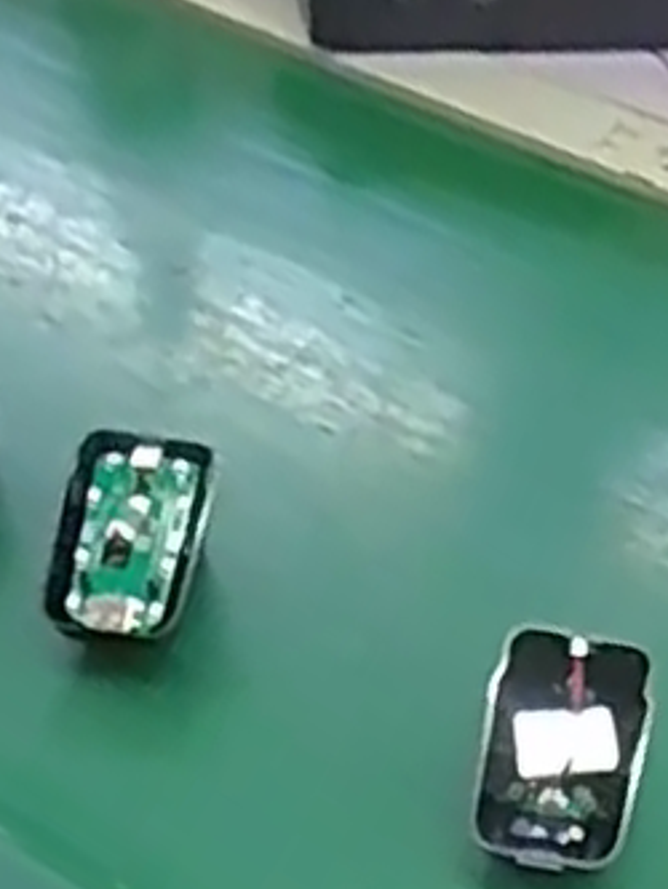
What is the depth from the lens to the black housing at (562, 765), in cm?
46.3
